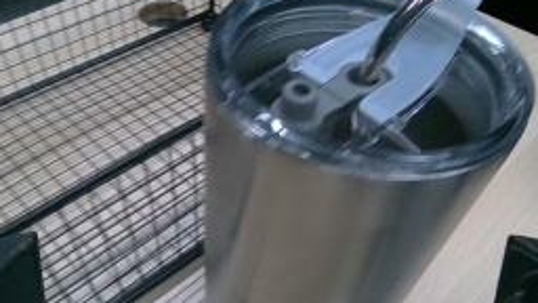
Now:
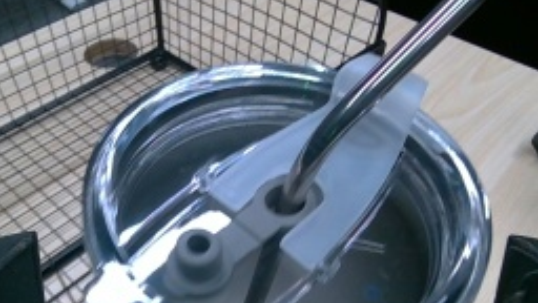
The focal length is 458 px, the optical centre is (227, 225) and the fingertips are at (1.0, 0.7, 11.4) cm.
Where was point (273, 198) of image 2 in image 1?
[352, 76]
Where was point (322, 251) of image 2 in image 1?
[393, 110]
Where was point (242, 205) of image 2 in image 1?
[328, 79]
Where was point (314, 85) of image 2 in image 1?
out of view
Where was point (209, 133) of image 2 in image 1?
[293, 35]
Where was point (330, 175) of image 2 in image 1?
[399, 62]
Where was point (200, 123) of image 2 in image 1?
[288, 24]
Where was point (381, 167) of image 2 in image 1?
[441, 58]
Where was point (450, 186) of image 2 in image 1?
[499, 74]
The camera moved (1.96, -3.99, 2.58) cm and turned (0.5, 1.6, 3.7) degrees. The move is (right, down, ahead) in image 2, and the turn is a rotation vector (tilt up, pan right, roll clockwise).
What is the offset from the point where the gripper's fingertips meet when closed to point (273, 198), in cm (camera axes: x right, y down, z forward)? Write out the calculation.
Same point in image 1: (352, 76)
Lens distortion: small
Corrected for the turn = (352, 76) rotated by (-0.5, -1.6, -3.7) degrees = (328, 74)
Parallax in y = 74 − 198 = -124 px
Pixels from centre = 74 − 225 = -151 px
Depth = (focal length × move down − pixels from centre × move ahead) / parallax = (458 × (-3.99) − (-151) × 2.58) / (-124) = (-1827.42 − (-389.58)) / (-124) = -1437.84 / (-124) = 11.6 cm
Right of the camera = (x − centre x) × depth / focal length = (273 − 227) × 11.6 / 458 = 1.2 cm
Down from the camera = (y − centre y) × depth / focal length = (198 − 225) × 11.6 / 458 = -0.7 cm
From the fingertips = (right, down, depth) − fingertips = (1.2, -0.7, 11.6) − (1.0, 0.7, 11.4) = (0.2, -1.4, 0.2) cm
Is that point where the fingertips would close? maybe
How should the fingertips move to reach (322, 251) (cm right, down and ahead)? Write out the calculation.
Same point in image 1: (393, 110)
Lens distortion: small
Corrected for the turn = (393, 110) rotated by (-0.5, -1.6, -3.7) degrees = (371, 105)
Parallax in y = 105 − 251 = -146 px
Pixels from centre = 105 − 225 = -120 px
Depth = (focal length × move down − pixels from centre × move ahead) / parallax = (458 × (-3.99) − (-120) × 2.58) / (-146) = (-1827.42 − (-309.6)) / (-146) = -1517.82 / (-146) = 10.4 cm
Right of the camera = (x − centre x) × depth / focal length = (322 − 227) × 10.4 / 458 = 2.2 cm
Down from the camera = (y − centre y) × depth / focal length = (251 − 225) × 10.4 / 458 = 0.6 cm
From the fingertips = (right, down, depth) − fingertips = (2.2, 0.6, 10.4) − (1.0, 0.7, 11.4) = (1.2, -0.1, -1.0) cm
Is that point where the fingertips would close? yes
